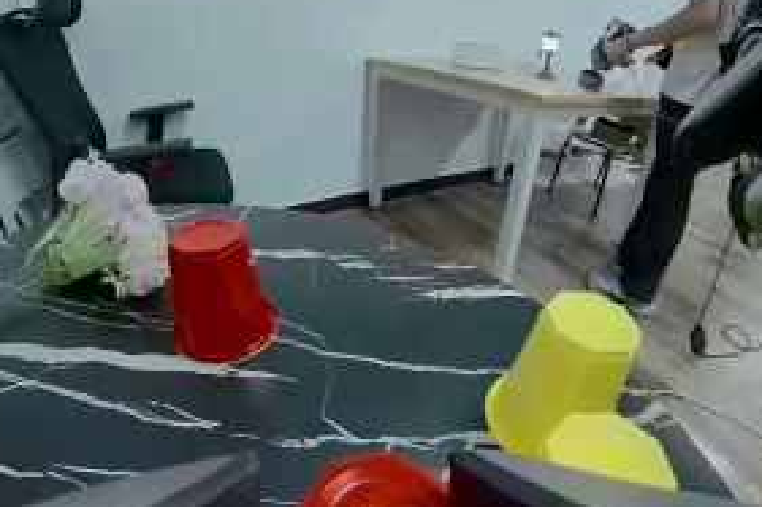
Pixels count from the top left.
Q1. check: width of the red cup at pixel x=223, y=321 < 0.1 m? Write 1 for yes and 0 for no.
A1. 1

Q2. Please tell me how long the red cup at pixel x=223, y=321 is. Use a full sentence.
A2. The physical length of the red cup at pixel x=223, y=321 comes to roughly 0.092 m.

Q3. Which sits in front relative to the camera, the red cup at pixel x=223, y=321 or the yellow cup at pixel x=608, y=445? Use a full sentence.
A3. Between the red cup at pixel x=223, y=321 and the yellow cup at pixel x=608, y=445, the one more in the foreground is the yellow cup.

